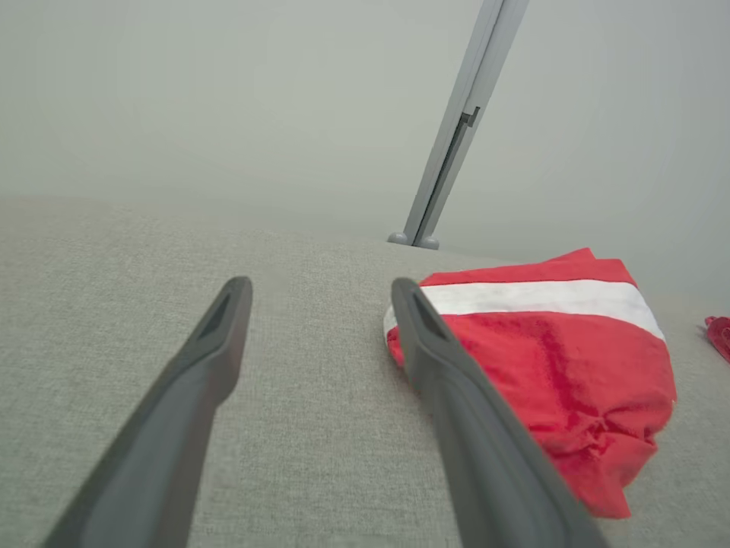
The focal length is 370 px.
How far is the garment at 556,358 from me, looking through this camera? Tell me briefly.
The garment at 556,358 has a depth from the camera of 23.4 cm.
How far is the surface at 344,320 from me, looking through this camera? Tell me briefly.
The surface at 344,320 has a depth from the camera of 30.9 cm.
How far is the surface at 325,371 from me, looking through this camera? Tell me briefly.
The surface at 325,371 has a depth from the camera of 26.2 cm.
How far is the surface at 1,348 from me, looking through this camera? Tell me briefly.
The surface at 1,348 has a depth from the camera of 21.5 cm.
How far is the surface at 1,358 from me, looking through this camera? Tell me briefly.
The surface at 1,358 has a depth from the camera of 21.0 cm.
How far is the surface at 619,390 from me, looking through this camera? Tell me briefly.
The surface at 619,390 has a depth from the camera of 22.2 cm.
